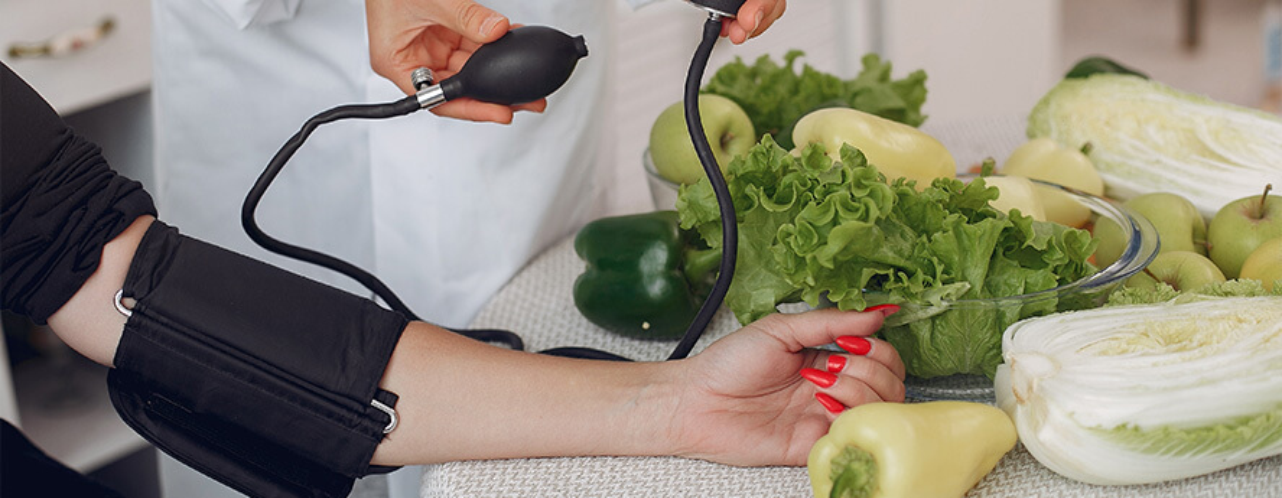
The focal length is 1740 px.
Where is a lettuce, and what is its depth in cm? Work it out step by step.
Position in the image: (885, 251)
Endpoints: (677, 199), (1093, 272)
Size in the image = √((1093 − 677)² + (272 − 199)²) = 422 px
Actual size ≈ 22.9 cm
Distance from the camera = focal length × actual size / size in the image = 1740 × 22.9 / 422 = 94.4 cm
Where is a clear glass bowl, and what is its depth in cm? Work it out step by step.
Position in the image: (998, 306)
Endpoints: (656, 207), (1136, 272)
Size in the image = √((1136 − 656)² + (272 − 207)²) = 484 px
Actual size ≈ 26.9 cm
Distance from the camera = focal length × actual size / size in the image = 1740 × 26.9 / 484 = 96.7 cm
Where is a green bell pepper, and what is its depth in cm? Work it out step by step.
Position in the image: (643, 274)
Endpoints: (579, 257), (711, 285)
Size in the image = √((711 − 579)² + (285 − 257)²) = 135 px
Actual size ≈ 8.4 cm
Distance from the camera = focal length × actual size / size in the image = 1740 × 8.4 / 135 = 108.3 cm
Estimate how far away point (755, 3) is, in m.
0.962
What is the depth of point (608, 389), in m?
0.976
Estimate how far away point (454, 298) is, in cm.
122.5
